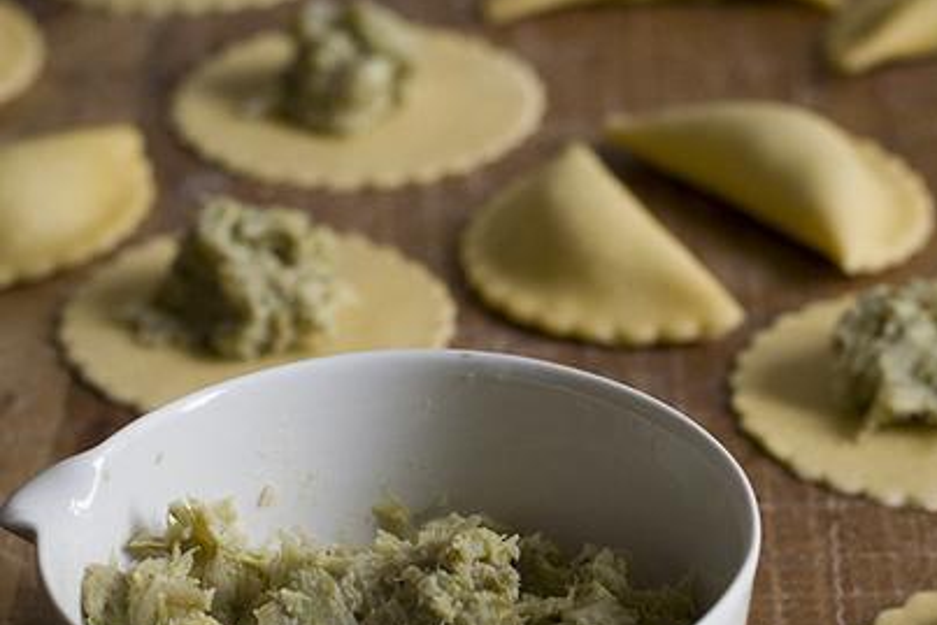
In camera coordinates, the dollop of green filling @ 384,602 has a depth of sixty-one centimetres.
